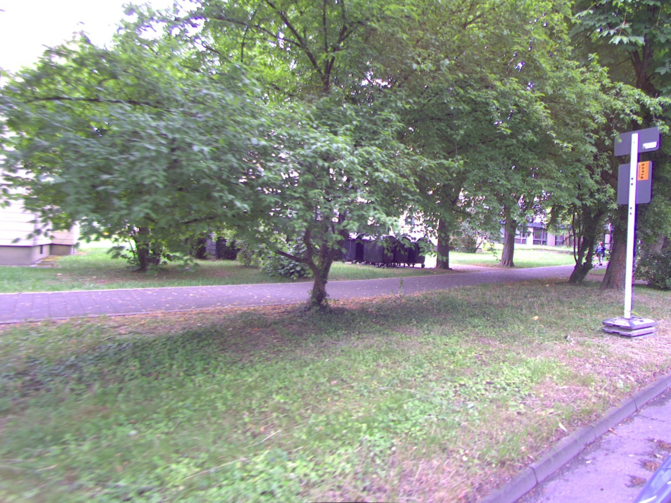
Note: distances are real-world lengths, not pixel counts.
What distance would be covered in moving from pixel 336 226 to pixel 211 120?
1469 mm

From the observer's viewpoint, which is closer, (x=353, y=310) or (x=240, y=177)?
(x=240, y=177)

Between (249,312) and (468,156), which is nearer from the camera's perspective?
(468,156)

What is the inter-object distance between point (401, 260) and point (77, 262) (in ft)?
41.3

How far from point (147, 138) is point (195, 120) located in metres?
0.39

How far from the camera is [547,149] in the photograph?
21.0ft

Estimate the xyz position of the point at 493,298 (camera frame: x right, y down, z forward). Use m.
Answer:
(3.48, 0.99, 9.03)

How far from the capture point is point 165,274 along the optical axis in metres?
12.0

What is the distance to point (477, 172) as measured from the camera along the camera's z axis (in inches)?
216

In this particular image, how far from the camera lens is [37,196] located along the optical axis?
3429mm

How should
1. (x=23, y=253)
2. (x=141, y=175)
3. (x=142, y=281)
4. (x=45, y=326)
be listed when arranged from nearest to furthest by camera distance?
(x=141, y=175) → (x=45, y=326) → (x=142, y=281) → (x=23, y=253)

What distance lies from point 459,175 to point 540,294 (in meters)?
5.29

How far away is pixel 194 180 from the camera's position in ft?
10.0

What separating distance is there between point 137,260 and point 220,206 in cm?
1083

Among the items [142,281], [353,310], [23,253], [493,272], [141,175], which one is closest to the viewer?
[141,175]

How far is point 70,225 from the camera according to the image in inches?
149

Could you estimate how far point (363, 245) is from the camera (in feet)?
62.3

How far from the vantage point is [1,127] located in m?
3.11

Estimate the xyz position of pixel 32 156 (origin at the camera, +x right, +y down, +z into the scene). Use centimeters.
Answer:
(-223, -68, 315)

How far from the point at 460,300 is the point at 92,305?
263 inches

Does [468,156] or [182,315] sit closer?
[468,156]

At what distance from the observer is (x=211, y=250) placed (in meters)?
6.01

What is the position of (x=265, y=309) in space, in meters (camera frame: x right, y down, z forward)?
(-1.19, 0.95, 7.19)
